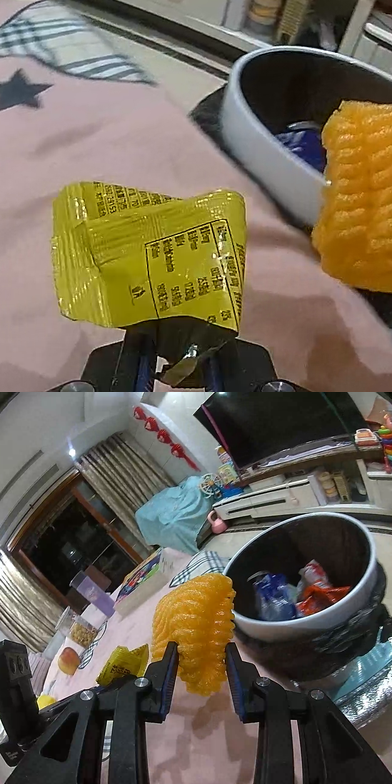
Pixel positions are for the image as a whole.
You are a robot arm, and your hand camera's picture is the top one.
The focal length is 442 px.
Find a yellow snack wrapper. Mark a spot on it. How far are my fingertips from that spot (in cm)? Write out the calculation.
Where the fingertips would meet: pixel (173, 313), depth ≈ 13.1 cm
Yellow snack wrapper: pixel (153, 261), depth ≈ 10.2 cm
Forward = object depth − fingertip depth = 10.2 − 13.1 = -2.9 cm
Right of the fingertips ≈ -0.5 cm
Down from the fingertips ≈ -2.0 cm
Distance = √(forward² + right² + down²) = √((-2.9)² + (-0.5)² + (-2.0)²) = 3.6 cm
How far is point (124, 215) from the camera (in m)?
0.112
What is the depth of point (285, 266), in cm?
21.1
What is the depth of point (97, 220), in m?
0.111
